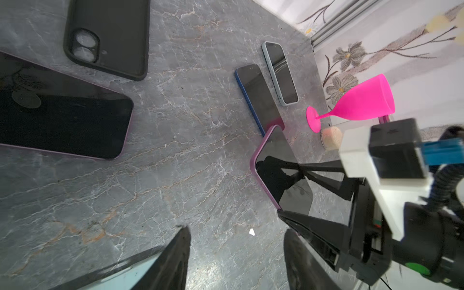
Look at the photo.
how far forward along the tool axis is the blue phone at (249, 75) relative to the finger tips
(in cm) No need to be exact.

28 cm

How far is the purple-edged phone at (290, 194) in front of your fingers, counting only the gripper's forward direction? (in cm) No need to be exact.

10 cm

If the jaws kept going straight ahead, would they pass within 3.2 cm of the blue phone at (249, 75)? Yes or no?

No

What planar nudge makes the fingers point straight at the phone case at (115, 21)? (in cm) No need to be exact.

Left by 15 cm, up by 12 cm

How far in front of the end effector tip, along its axis, is the phone case at (115, 21)? (in cm) No need to be exact.

18 cm

Give the lateral move that would center the gripper on the purple-edged phone at (290, 194). (in cm) No need to be exact.

Right by 7 cm

